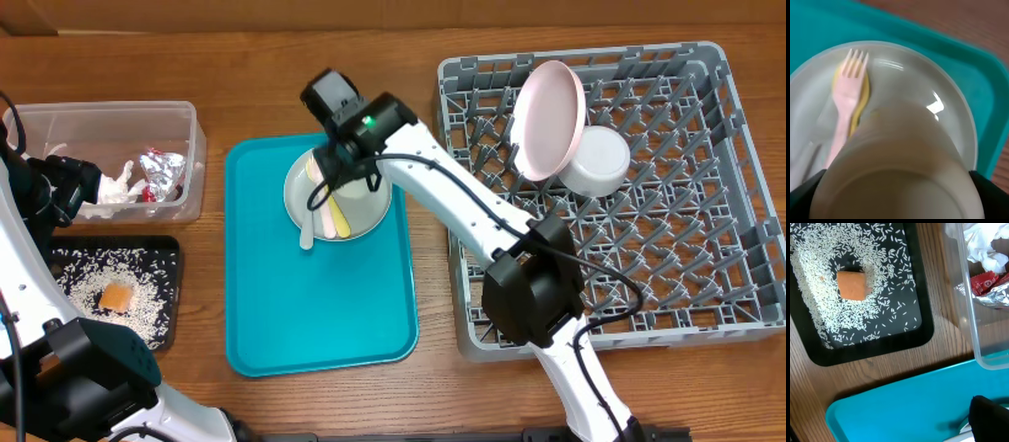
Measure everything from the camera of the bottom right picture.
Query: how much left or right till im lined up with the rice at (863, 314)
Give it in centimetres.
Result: Left: 2.0 centimetres.
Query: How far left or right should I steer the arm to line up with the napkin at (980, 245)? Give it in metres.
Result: Right: 0.119 metres.
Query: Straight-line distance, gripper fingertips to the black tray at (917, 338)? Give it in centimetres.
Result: Roughly 21.2 centimetres.
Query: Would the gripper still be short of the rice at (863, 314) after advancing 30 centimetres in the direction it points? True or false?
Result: False.
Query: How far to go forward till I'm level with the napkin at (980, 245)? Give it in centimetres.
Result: Roughly 17.5 centimetres.
